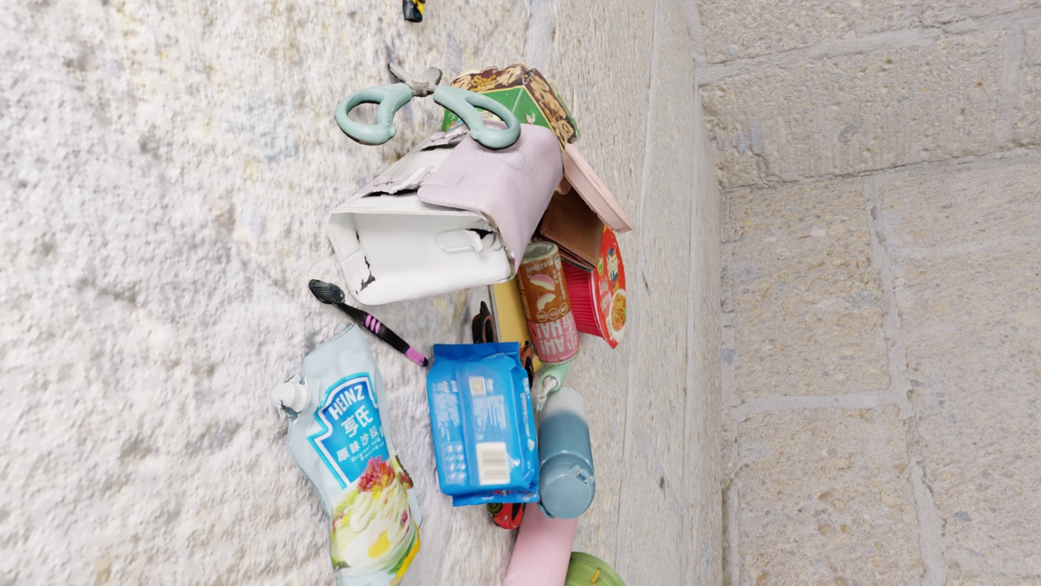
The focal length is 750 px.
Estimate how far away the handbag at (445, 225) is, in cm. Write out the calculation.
Edges: (329, 215), (543, 215)
Real size parallel to the image plane: about 18.0 cm
Apparent size = 543 - 329 = 214 px
Distance from the camera = focal length * real size / apparent size = 750 * 18.0 / 214 = 63.1 cm
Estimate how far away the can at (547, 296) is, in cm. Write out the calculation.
Edges: (533, 242), (560, 363)
Real size parallel to the image plane: about 15.2 cm
Apparent size = sqrt((560 - 533)^2 + (363 - 242)^2) = 124 px
Distance from the camera = focal length * real size / apparent size = 750 * 15.2 / 124 = 91.9 cm
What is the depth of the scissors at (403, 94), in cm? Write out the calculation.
Edges: (334, 115), (519, 121)
Real size parallel to the image plane: about 15.5 cm
Apparent size = sqrt((519 - 334)^2 + (121 - 115)^2) = 185 px
Distance from the camera = focal length * real size / apparent size = 750 * 15.5 / 185 = 62.8 cm
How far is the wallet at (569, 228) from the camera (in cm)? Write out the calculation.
Edges: (537, 227), (599, 257)
Real size parallel to the image plane: about 9.6 cm
Apparent size = sqrt((599 - 537)^2 + (257 - 227)^2) = 69 px
Distance from the camera = focal length * real size / apparent size = 750 * 9.6 / 69 = 104.3 cm
